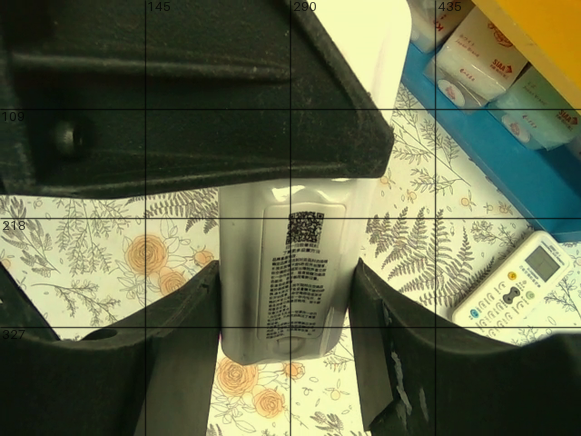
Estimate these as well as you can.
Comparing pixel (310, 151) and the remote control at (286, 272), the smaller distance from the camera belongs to pixel (310, 151).
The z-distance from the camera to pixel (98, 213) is 0.356 meters.
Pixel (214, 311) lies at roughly 0.122 meters from the camera.
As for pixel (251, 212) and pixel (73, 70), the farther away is pixel (251, 212).
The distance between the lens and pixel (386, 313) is 0.091 meters.
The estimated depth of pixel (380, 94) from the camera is 0.088 meters.
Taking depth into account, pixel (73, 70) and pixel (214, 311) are 0.085 meters apart.
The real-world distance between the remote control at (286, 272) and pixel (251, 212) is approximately 0.025 meters.
